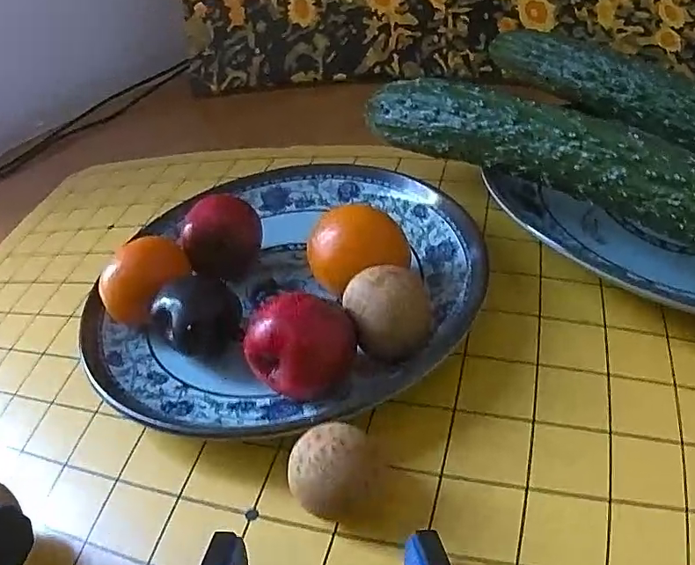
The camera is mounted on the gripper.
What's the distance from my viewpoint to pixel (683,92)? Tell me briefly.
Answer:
Around 21.1 cm.
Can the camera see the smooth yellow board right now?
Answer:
yes
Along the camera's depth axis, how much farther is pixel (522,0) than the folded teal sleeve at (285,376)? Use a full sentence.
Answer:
No folded teal sleeve in view, so I can't say.
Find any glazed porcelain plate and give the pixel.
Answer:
(442,230)
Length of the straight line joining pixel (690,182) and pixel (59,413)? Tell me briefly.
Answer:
23.1 cm
